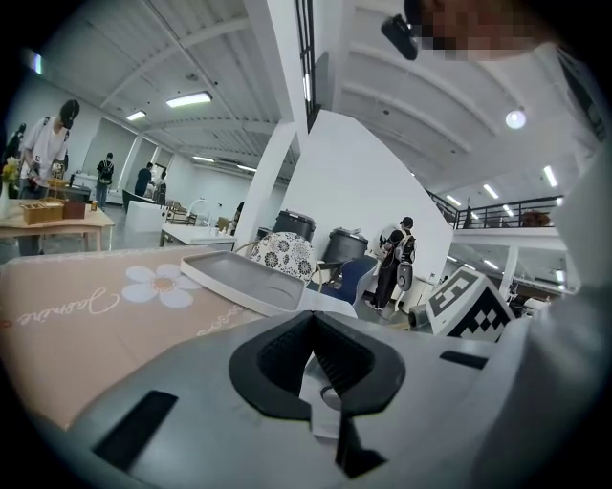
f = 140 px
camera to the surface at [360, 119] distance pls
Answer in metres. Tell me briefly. About 4.55 m from the camera.
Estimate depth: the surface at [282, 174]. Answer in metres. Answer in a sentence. I'd estimate 4.72 m.
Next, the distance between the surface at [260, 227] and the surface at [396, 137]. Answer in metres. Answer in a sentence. It's about 6.40 m.
